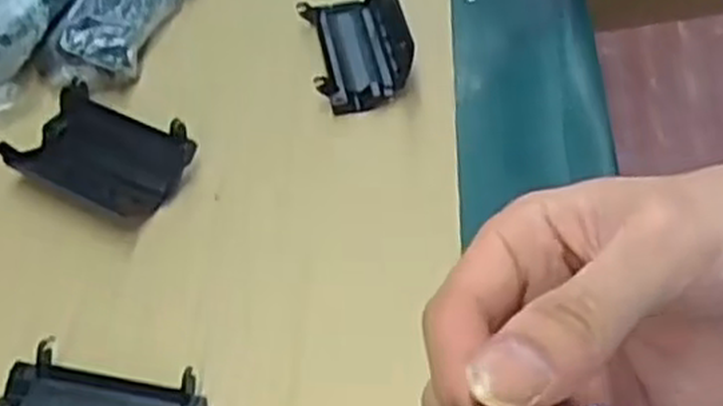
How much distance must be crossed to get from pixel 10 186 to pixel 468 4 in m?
0.238

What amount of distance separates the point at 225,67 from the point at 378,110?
0.258 feet

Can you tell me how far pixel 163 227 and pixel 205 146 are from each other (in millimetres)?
45

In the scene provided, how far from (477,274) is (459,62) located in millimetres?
208

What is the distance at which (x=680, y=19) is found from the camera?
71.3cm

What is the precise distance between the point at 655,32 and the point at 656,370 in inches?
20.08

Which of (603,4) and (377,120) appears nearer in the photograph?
(377,120)

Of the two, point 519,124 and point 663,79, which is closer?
point 519,124

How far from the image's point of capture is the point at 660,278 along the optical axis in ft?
0.707

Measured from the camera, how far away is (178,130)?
381 millimetres

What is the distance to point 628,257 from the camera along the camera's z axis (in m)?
0.217

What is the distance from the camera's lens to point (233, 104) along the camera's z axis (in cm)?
41.9

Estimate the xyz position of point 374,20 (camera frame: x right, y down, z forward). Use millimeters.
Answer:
(7, -89, 441)

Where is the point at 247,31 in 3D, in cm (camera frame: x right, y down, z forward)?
(-5.6, -8.5, 44.6)

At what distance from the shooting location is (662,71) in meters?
0.709

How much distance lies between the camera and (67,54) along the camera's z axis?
0.418 meters

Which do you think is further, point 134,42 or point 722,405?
point 134,42

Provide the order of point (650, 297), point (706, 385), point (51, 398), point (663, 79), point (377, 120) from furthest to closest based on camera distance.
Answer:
point (663, 79) > point (377, 120) > point (51, 398) > point (706, 385) > point (650, 297)

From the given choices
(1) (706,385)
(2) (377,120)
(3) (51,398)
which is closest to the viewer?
(1) (706,385)

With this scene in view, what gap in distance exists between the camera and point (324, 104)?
0.409 metres

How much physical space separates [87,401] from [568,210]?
176mm

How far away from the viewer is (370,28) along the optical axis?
17.29 inches

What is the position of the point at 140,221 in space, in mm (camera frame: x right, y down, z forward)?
(-91, 7, 379)
